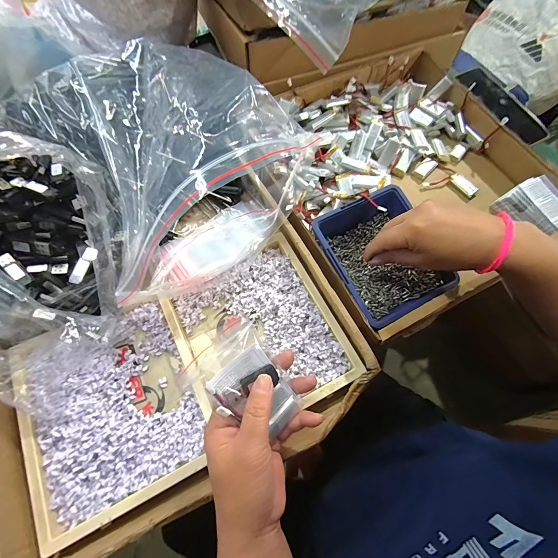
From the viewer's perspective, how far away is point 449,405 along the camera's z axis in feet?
3.406

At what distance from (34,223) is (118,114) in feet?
0.506

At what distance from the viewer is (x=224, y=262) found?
357 mm

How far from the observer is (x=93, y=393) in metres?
0.318

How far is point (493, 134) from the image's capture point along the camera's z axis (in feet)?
1.462

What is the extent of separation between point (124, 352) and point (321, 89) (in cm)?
45.3

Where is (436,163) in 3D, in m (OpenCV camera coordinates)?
(0.233, -0.170, 0.452)

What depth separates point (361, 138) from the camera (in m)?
0.439

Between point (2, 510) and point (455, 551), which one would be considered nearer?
point (455, 551)

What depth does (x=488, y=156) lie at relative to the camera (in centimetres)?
46.7

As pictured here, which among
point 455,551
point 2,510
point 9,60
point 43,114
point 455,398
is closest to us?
point 455,551

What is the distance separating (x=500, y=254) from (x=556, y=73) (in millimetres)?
1084

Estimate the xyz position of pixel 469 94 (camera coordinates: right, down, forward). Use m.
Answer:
(0.285, -0.273, 0.457)

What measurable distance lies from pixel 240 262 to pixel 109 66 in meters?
0.299

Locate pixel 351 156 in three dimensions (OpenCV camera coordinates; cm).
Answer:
(10.6, -17.7, 44.7)

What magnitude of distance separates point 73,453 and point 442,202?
533mm

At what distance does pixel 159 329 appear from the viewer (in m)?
0.349

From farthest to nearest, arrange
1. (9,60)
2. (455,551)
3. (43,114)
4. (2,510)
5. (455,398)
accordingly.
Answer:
(455,398) → (9,60) → (43,114) → (2,510) → (455,551)

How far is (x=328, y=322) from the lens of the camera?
34.2 centimetres

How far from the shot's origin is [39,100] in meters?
0.367

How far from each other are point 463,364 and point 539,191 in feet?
2.572

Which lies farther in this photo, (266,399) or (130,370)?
(130,370)

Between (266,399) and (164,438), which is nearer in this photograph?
(266,399)
